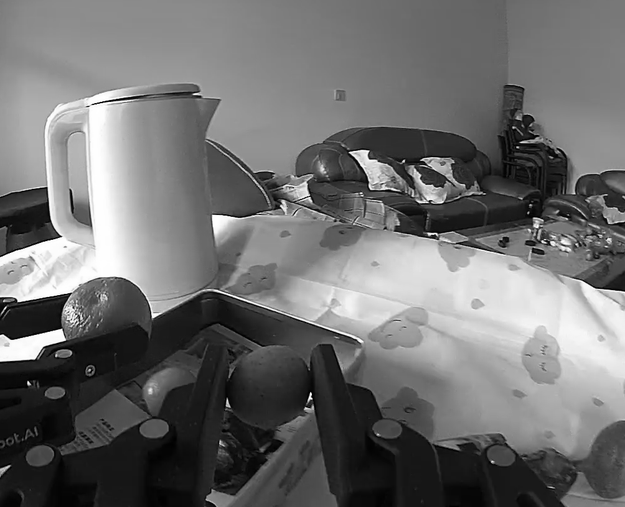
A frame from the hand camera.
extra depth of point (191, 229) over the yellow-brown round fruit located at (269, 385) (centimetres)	26.8
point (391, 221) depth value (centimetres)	162.0
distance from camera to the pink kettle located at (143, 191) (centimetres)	33.6
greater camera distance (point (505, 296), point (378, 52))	point (378, 52)
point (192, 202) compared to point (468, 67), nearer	point (192, 202)
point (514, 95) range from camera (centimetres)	381.4
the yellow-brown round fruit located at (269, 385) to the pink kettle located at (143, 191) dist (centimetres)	28.9
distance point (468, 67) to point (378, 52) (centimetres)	128.4
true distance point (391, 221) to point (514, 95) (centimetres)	348.3
